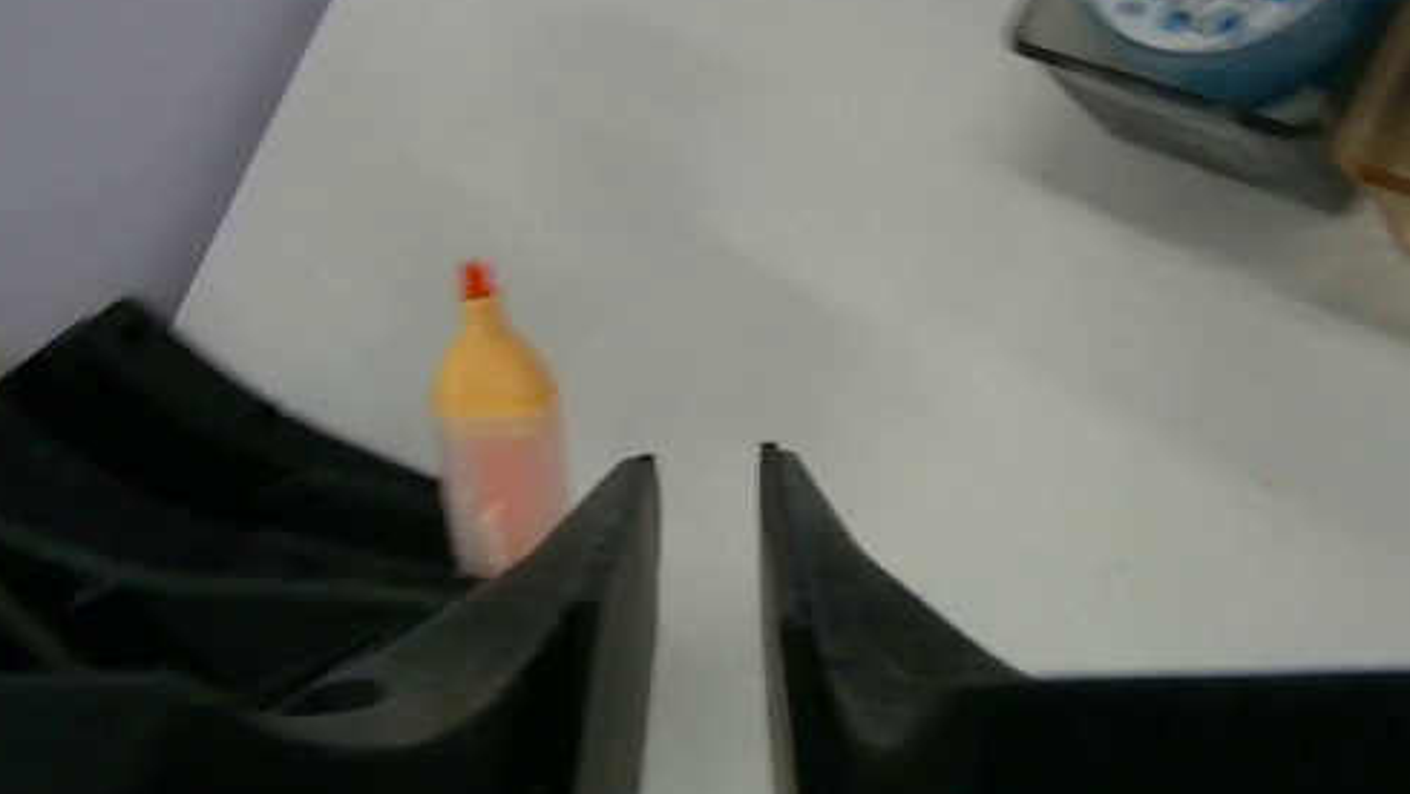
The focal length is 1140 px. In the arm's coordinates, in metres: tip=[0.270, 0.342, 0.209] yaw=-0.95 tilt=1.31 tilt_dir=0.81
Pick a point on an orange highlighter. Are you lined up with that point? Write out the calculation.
Orange highlighter: at (496, 395)
Spot straight below the gripper: (1145, 621)
Error right in the image ~ -0.058 m
Error up in the image ~ 0.027 m
Image right, in the arm's axes = (cos(yaw), sin(yaw)) = (cos(-0.95), sin(-0.95)) = (0.582, -0.813)
Image up, in the arm's axes = (-sin(yaw), cos(yaw)) = (0.813, 0.582)
Move = error right * image right + error up * image up = -0.058 * (0.582, -0.813) + 0.027 * (0.813, 0.582) = (-0.012, 0.063) m
Target = tip + move = (0.270, 0.342) + (-0.012, 0.063) = (0.258, 0.405) m
Distance to move = sqrt((-0.012)**2 + 0.063**2) = 0.064 m
Lined up (within 0.02 m)? 0.064 >= 0.02, so no
